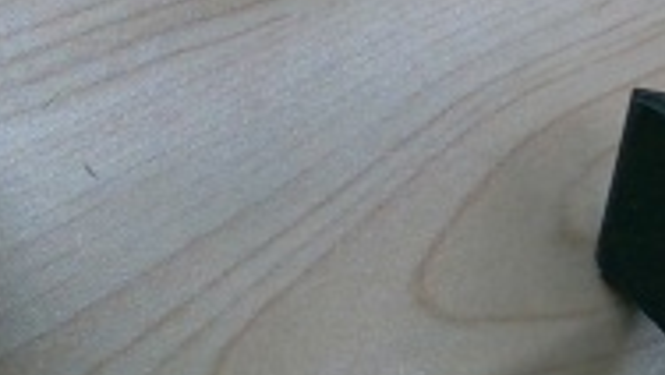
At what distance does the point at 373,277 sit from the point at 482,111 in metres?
0.029

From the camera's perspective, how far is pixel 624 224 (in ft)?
0.308

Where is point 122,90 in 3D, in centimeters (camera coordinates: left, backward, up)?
(2.9, -10.4, 1.3)

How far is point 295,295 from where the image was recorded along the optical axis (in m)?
0.098

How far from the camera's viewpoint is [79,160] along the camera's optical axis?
0.099 meters

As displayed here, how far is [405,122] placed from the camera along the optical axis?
0.109 meters

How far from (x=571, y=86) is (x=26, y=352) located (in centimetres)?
8.2

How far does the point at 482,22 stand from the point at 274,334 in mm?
55

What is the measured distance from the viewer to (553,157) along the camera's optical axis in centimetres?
11.1

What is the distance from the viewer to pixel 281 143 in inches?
4.13

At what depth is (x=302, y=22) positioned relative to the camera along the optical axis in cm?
11.2

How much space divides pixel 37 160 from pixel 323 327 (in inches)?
1.69

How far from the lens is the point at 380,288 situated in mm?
100

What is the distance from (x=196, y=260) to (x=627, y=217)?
5.0 cm

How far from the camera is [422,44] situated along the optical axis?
0.114 meters

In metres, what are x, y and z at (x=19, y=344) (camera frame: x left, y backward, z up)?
(0.038, -0.090, -0.019)

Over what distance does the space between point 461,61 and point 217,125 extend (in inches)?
1.44

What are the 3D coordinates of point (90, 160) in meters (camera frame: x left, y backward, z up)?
(0.032, -0.099, 0.003)
